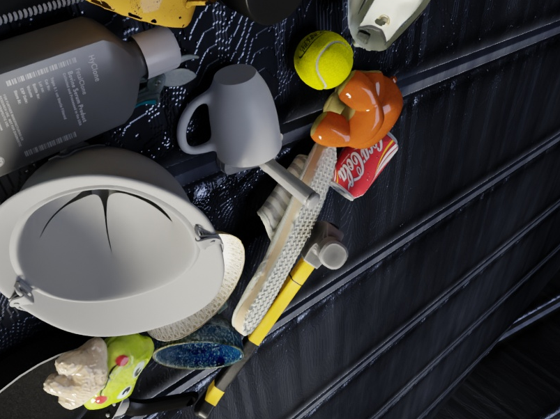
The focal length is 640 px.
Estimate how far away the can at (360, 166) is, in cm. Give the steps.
Edge pixels: (389, 132), (341, 194)
True size across the line of sight: about 11.2 cm
Apparent size = sqrt((389 - 341)^2 + (194 - 132)^2) = 78 px
Depth = focal length * true size / apparent size = 640 * 11.2 / 78 = 91.9 cm
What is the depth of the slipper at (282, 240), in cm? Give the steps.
Edge pixels: (323, 146), (232, 326)
True size across the line of sight: about 25.9 cm
Apparent size = sqrt((323 - 232)^2 + (326 - 146)^2) = 202 px
Depth = focal length * true size / apparent size = 640 * 25.9 / 202 = 82.1 cm
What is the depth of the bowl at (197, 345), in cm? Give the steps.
Edge pixels: (159, 364), (237, 331)
True size across the line of sight: about 10.8 cm
Apparent size = sqrt((237 - 159)^2 + (364 - 331)^2) = 85 px
Depth = focal length * true size / apparent size = 640 * 10.8 / 85 = 81.3 cm
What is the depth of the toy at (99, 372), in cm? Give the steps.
Edge pixels: (46, 378), (144, 368)
True size across the line of sight: about 10.0 cm
Apparent size = sqrt((144 - 46)^2 + (378 - 368)^2) = 99 px
Depth = focal length * true size / apparent size = 640 * 10.0 / 99 = 64.6 cm
